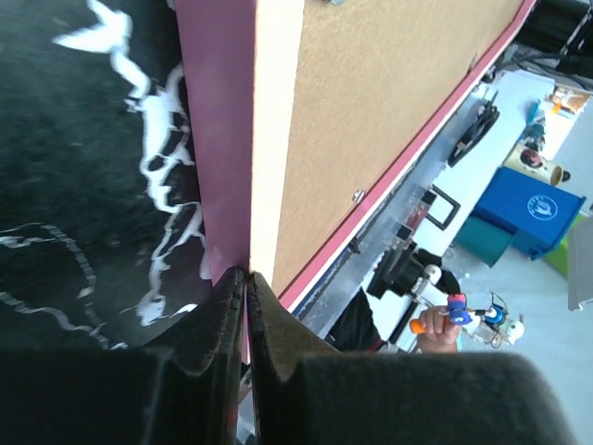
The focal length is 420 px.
Compared with the surface at (296,329), the surface at (568,272) is farther from the lens by 86cm.
Looking through the camera, the surface at (296,432) is about 3cm away.
A straight line from the surface at (338,124) to the surface at (544,29) would be 46cm long.
Measured from the camera, the surface at (502,276) is 277cm away.
The distance between the lens and the surface at (327,288) is 47cm.
